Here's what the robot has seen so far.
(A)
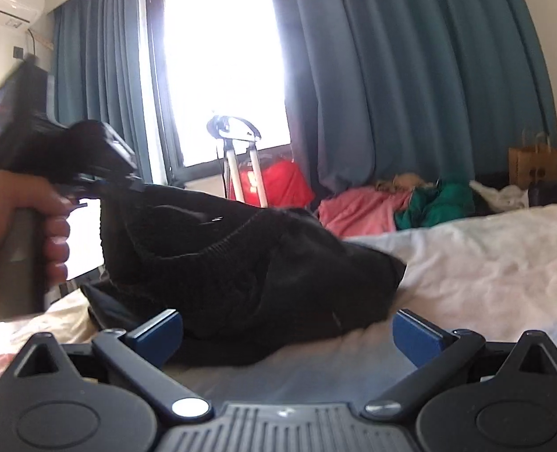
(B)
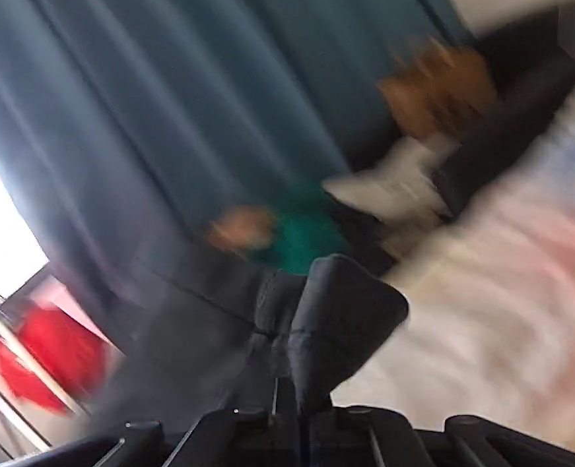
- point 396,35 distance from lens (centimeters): 160
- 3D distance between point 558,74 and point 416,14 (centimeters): 81
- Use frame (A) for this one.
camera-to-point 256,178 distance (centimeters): 137
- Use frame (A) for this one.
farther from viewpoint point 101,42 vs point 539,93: point 101,42
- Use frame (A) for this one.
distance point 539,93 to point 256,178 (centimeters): 173
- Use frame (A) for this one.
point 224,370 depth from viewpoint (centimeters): 31
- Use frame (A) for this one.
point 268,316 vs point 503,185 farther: point 503,185
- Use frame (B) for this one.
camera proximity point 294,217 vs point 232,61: point 294,217
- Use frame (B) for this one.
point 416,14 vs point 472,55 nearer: point 472,55
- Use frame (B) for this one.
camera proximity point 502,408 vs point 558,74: point 502,408
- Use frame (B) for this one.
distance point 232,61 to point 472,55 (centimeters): 73
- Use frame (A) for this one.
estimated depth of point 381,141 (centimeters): 158
